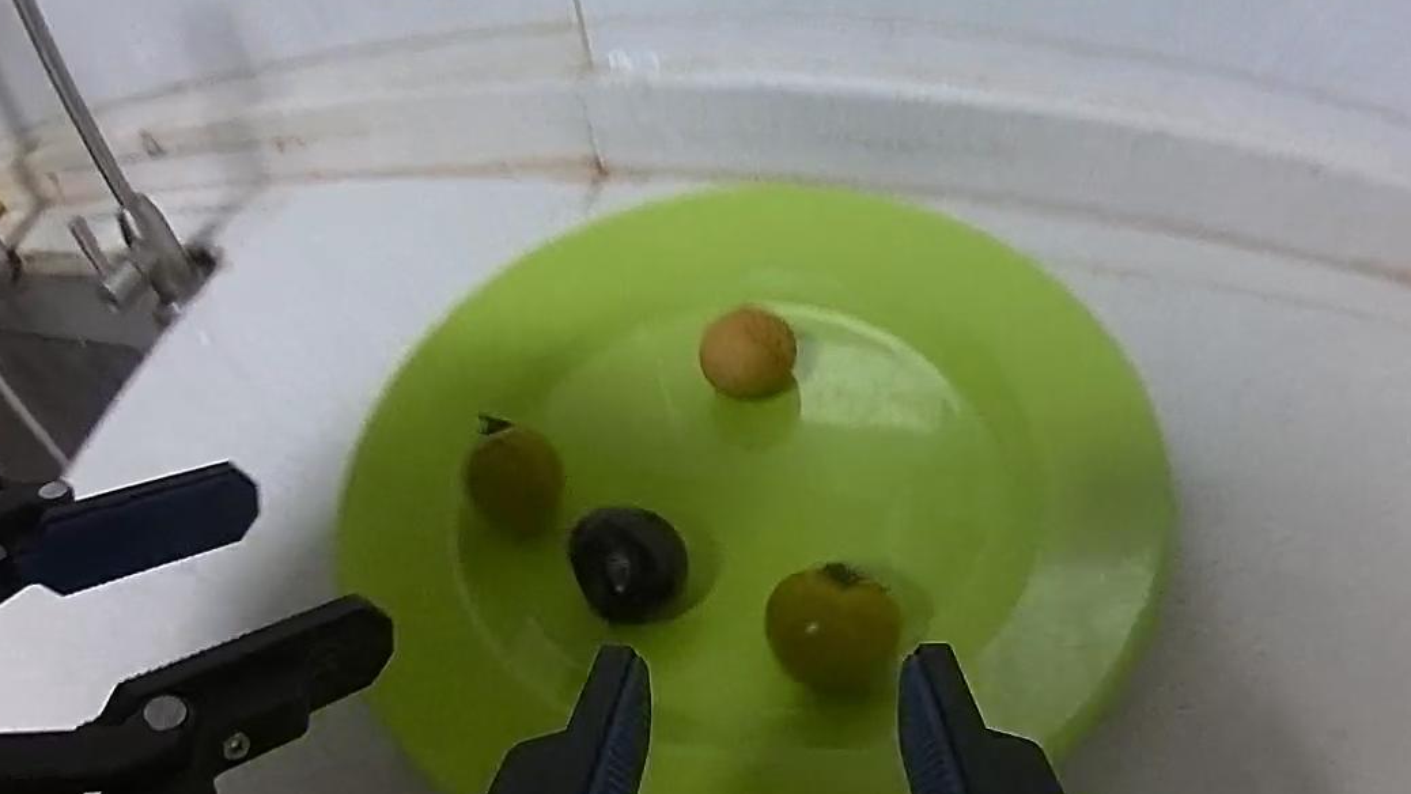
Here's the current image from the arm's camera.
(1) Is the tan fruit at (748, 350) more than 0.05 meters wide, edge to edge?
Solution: No.
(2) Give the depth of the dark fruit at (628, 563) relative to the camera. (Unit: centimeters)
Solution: 18.5 centimeters.
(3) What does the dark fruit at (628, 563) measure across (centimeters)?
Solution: 2.8 centimeters.
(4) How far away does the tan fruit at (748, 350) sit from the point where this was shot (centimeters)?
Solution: 22.8 centimeters.
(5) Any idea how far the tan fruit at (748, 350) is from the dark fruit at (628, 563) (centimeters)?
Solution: 7.2 centimeters.
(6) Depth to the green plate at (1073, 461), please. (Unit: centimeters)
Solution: 20.6 centimeters.
